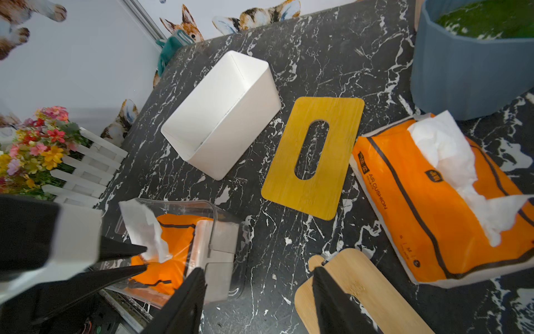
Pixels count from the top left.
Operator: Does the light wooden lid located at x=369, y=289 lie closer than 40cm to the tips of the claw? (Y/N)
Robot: Y
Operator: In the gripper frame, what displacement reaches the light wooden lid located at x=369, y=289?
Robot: 13.1cm right, 13.1cm down and 7.8cm forward
